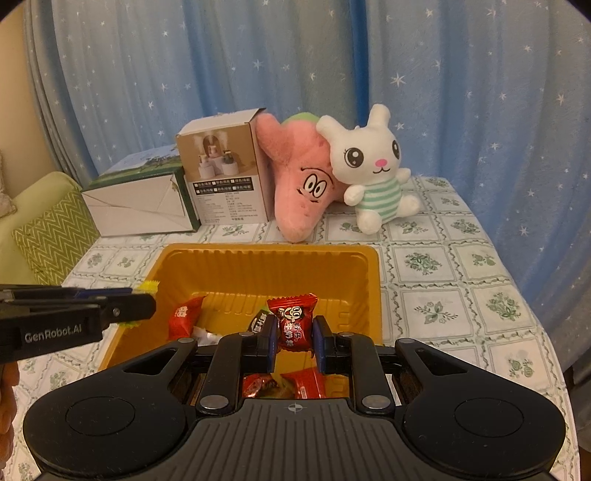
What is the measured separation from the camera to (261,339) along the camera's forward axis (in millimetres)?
100

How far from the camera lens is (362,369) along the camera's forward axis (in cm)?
7.2

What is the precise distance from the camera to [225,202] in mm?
458

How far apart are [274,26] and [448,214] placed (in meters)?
0.547

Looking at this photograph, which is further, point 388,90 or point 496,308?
point 388,90

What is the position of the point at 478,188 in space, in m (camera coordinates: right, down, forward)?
(0.456, -0.168, 0.563)

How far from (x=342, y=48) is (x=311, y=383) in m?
0.553

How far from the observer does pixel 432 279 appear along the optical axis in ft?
1.086

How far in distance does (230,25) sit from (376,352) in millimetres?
724

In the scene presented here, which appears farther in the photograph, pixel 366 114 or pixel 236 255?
pixel 366 114

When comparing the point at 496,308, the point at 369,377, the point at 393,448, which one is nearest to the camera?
the point at 393,448

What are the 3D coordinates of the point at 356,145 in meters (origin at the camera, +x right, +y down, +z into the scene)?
(0.086, -0.155, 0.360)

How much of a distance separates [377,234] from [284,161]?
185mm

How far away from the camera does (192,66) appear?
23.53 inches

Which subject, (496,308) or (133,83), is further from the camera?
(133,83)

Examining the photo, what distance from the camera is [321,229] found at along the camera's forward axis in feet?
1.440

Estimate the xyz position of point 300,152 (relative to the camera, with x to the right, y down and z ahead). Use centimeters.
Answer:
(0.9, -16.1, 40.9)

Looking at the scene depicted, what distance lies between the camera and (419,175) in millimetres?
552

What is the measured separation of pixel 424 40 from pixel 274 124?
34.3 centimetres

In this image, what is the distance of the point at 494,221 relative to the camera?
23.44 inches

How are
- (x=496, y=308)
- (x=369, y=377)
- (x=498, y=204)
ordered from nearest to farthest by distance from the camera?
(x=369, y=377)
(x=496, y=308)
(x=498, y=204)

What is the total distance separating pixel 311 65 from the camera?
0.456 metres

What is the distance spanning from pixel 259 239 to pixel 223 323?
0.542 ft
